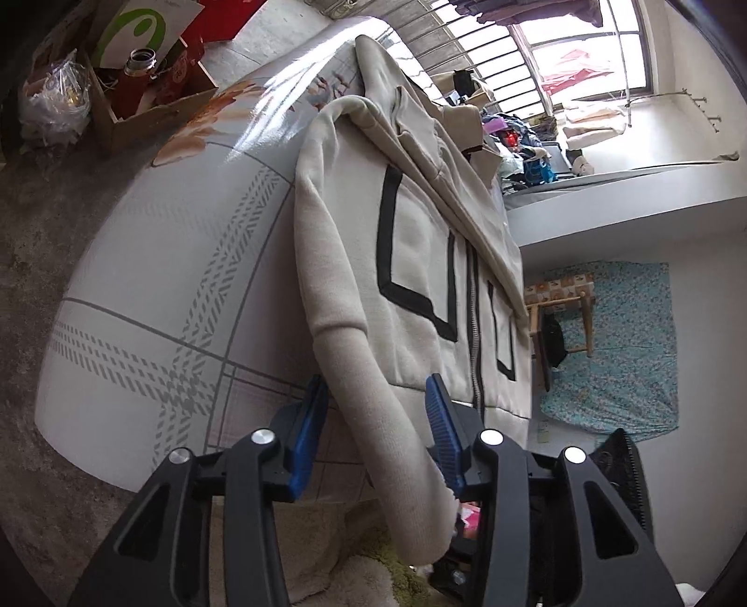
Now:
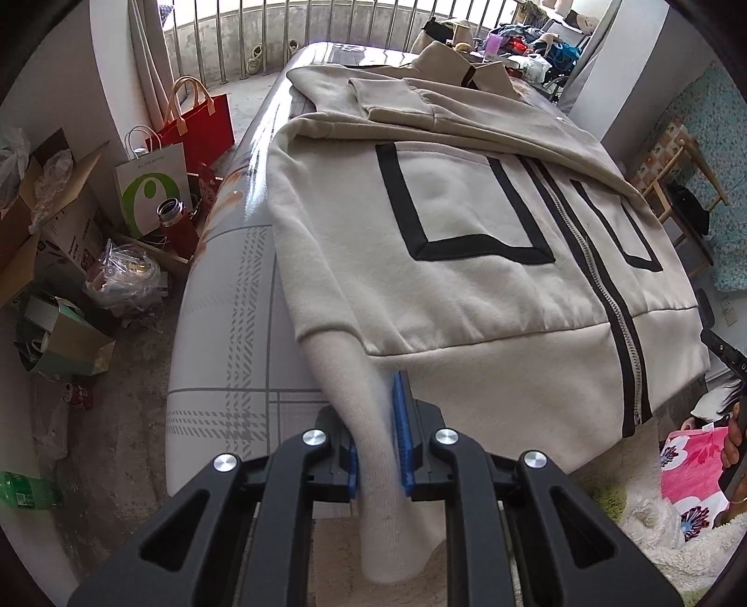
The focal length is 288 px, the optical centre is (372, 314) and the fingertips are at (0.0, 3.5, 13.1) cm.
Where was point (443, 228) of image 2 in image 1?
[404, 276]
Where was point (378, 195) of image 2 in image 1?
[371, 213]
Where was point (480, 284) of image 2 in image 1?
[412, 337]
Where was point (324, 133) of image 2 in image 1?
[363, 125]
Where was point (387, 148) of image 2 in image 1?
[394, 173]
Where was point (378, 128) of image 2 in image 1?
[399, 152]
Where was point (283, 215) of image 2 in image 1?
[314, 193]
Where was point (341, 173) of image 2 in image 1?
[355, 172]
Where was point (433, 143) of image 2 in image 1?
[425, 193]
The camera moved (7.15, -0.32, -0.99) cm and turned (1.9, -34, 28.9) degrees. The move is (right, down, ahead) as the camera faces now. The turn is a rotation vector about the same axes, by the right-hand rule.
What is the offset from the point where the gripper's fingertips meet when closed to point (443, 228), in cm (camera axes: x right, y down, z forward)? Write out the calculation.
Match in image 1: (404, 276)
Lens distortion: small
Without the rotation = (404, 276) rotated by (-1.9, 34, -28.9) degrees = (576, 213)
Shift in x = 576 - 443 = 133 px
Pixels from centre = 576 - 372 = 204 px
Depth = (focal length * move right - pixels from centre * move ahead) / shift = (288 * 7.15 - 204 * (-0.99)) / 133 = (2059.2 - (-201.96)) / 133 = 2261.16 / 133 = 17.0 cm
Right of the camera ~ 4.4 cm
Down from the camera ~ -5.3 cm
From the fingertips = (right, down, depth) - fingertips = (4.4, -5.3, 17.0) - (0.0, 3.5, 13.1) = (4.4, -8.8, 3.9) cm
Between the fingers? no
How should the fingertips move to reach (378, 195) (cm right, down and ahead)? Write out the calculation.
Match in image 1: (371, 213)
Lens distortion: small
Without the rotation = (371, 213) rotated by (-1.9, 34, -28.9) degrees = (496, 179)
Shift in x = 496 - 378 = 118 px
Pixels from centre = 496 - 372 = 124 px
Depth = (focal length * move right - pixels from centre * move ahead) / shift = (288 * 7.15 - 124 * (-0.99)) / 118 = (2059.2 - (-122.76)) / 118 = 2181.96 / 118 = 18.5 cm
Right of the camera ~ 0.4 cm
Down from the camera ~ -8.1 cm
From the fingertips = (right, down, depth) - fingertips = (0.4, -8.1, 18.5) - (0.0, 3.5, 13.1) = (0.4, -11.6, 5.4) cm
Between the fingers? no
